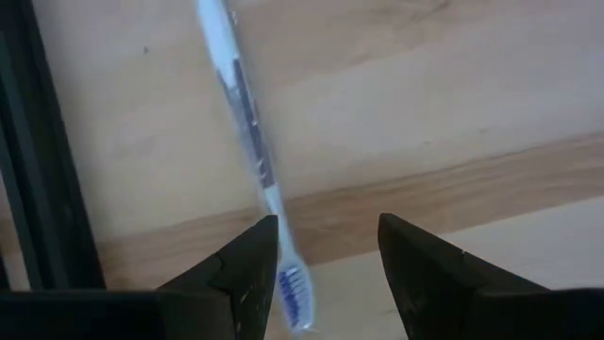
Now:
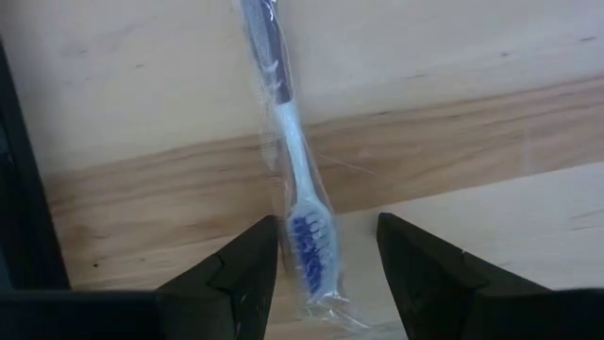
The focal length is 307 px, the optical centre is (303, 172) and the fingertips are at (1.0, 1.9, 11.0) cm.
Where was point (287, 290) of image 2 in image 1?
[274, 325]
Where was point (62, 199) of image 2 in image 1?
[110, 259]
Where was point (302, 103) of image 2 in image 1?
[281, 186]
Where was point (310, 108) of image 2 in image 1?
[289, 187]
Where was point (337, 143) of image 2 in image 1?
[308, 213]
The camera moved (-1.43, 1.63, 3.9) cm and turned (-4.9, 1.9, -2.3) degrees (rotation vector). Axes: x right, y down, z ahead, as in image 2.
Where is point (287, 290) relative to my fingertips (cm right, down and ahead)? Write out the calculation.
Match in image 1: (274, 325)
Lens distortion: small
With the camera's turn undone = (274, 325) rotated by (4.9, -1.9, 2.3) degrees = (260, 293)
Disparity in x = 260 − 287 = -27 px
Pixels from centre = 260 − 303 = -43 px
Depth = (focal length × move right − pixels from centre × move ahead) ÷ disparity = (307 × (-1.43) − (-43) × 3.9) ÷ (-27) = (-439.01 − (-167.7)) ÷ (-27) = -271.31 ÷ (-27) = 10.0 cm
Right of the camera = (x − centre x) × depth ÷ focal length = (287 − 303) × 10.0 ÷ 307 = -0.5 cm
Down from the camera = (y − centre y) × depth ÷ focal length = (290 − 172) × 10.0 ÷ 307 = 3.8 cm
Offset = (right, down, depth) − fingertips = (-0.5, 3.8, 10.0) − (1.0, 1.9, 11.0) = (-1.5, 1.9, -1.0) cm
Between the fingers? maybe
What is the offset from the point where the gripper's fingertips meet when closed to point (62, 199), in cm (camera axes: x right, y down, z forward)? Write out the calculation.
Match in image 1: (110, 259)
Lens distortion: small
With the camera's turn undone = (110, 259) rotated by (4.9, -1.9, 2.3) degrees = (97, 225)
Disparity in x = 97 − 62 = 35 px
Pixels from centre = 97 − 303 = -206 px
Depth = (focal length × move right − pixels from centre × move ahead) ÷ disparity = (307 × (-1.43) − (-206) × 3.9) ÷ 35 = (-439.01 − (-803.4)) ÷ 35 = 364.39 ÷ 35 = 10.4 cm
Right of the camera = (x − centre x) × depth ÷ focal length = (62 − 303) × 10.4 ÷ 307 = -8.2 cm
Down from the camera = (y − centre y) × depth ÷ focal length = (199 − 172) × 10.4 ÷ 307 = 0.9 cm
Offset = (right, down, depth) − fingertips = (-8.2, 0.9, 10.4) − (1.0, 1.9, 11.0) = (-9.2, -1.0, -0.6) cm
Between the fingers? no
